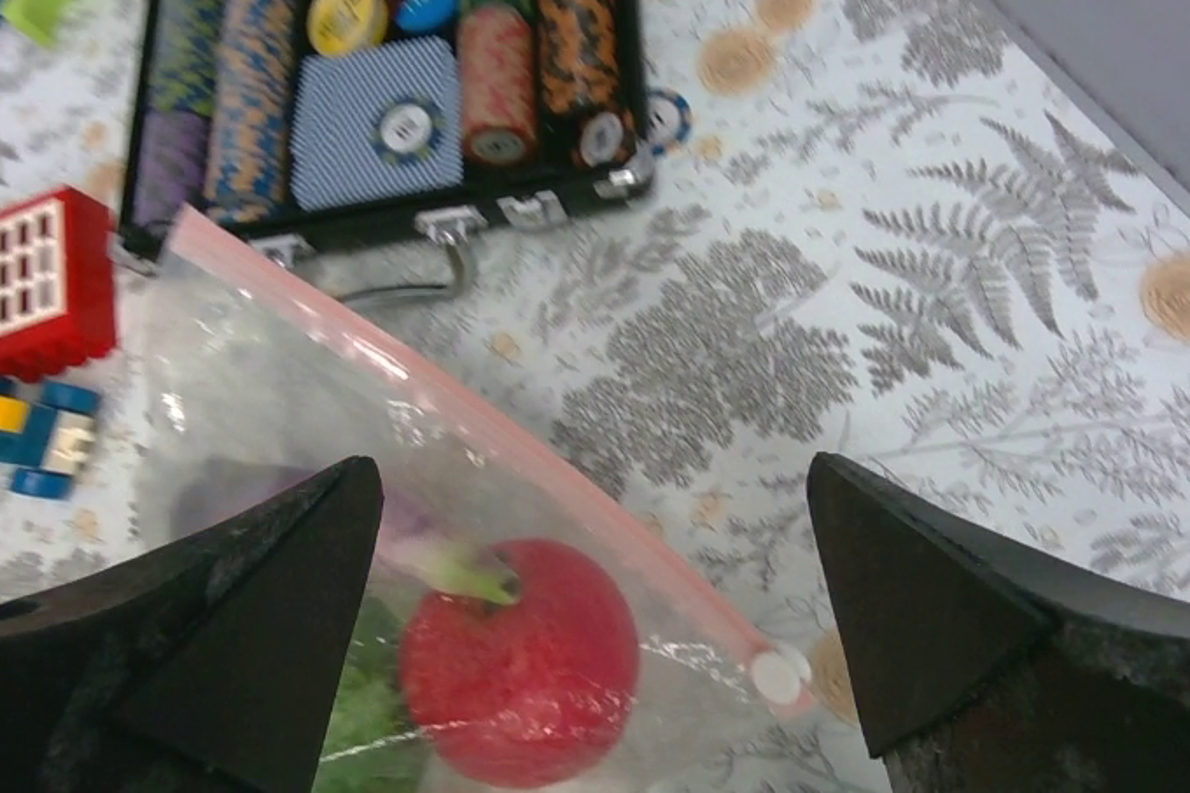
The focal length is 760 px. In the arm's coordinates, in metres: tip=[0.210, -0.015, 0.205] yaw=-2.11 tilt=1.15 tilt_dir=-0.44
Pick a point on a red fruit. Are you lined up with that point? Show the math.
Red fruit: at (520, 634)
Spot straight below the gripper: (695, 538)
Gap right in the image ≈ -0.043 m
Gap up in the image ≈ -0.035 m
Image right, in the arm's axes = (cos(yaw), sin(yaw)) = (cos(-2.11), sin(-2.11)) = (-0.513, -0.858)
Image up, in the arm's axes = (-sin(yaw), cos(yaw)) = (0.858, -0.513)
Move = gap right × image right + gap up × image up = -0.043 × (-0.513, -0.858) + (-0.035) × (0.858, -0.513) = (-0.008, 0.055) m
Goal = tip + move = (0.210, -0.015) + (-0.008, 0.055) = (0.202, 0.040) m
Length of the move = √((-0.008)² + 0.055²) = 0.056 m
Lined up (within 0.02 m)? 0.056 ≥ 0.02, so no
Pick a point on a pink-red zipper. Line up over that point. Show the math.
Pink-red zipper: at (459, 408)
Spot straight below the gripper: (695, 538)
Gap right in the image ≈ -0.065 m
Gap up in the image ≈ 0.036 m
Image right, in the arm's axes = (cos(yaw), sin(yaw)) = (cos(-2.11), sin(-2.11)) = (-0.513, -0.858)
Image up, in the arm's axes = (-sin(yaw), cos(yaw)) = (0.858, -0.513)
Move = gap right × image right + gap up × image up = -0.065 × (-0.513, -0.858) + 0.036 × (0.858, -0.513) = (0.064, 0.037) m
Goal = tip + move = (0.210, -0.015) + (0.064, 0.037) = (0.274, 0.022) m
Length of the move = √(0.064² + 0.037²) = 0.074 m
Lined up to begin with (within 0.02 m)? 0.074 ≥ 0.02, so no
